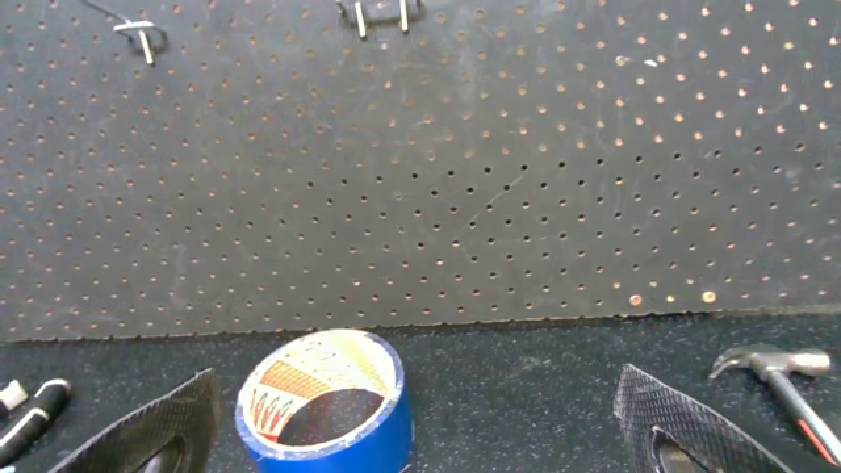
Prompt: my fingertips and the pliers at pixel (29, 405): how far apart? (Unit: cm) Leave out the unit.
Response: 35.4

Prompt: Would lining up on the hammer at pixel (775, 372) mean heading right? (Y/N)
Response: Y

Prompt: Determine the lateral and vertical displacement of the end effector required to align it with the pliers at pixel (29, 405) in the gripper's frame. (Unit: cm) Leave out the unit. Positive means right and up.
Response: [-27.8, -17.3]

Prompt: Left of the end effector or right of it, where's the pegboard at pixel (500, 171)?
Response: right

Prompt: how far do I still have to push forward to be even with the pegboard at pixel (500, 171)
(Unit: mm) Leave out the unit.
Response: 217

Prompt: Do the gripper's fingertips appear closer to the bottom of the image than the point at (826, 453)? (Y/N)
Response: N

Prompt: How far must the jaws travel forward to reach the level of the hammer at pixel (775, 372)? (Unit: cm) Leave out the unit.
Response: 11.9

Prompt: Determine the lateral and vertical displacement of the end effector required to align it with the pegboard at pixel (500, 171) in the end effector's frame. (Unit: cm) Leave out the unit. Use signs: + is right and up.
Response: [5.3, -2.7]

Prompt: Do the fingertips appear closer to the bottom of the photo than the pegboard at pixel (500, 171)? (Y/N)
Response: Y

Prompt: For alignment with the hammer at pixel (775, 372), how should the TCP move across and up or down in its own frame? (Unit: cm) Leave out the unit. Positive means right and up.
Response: [21.2, -11.7]

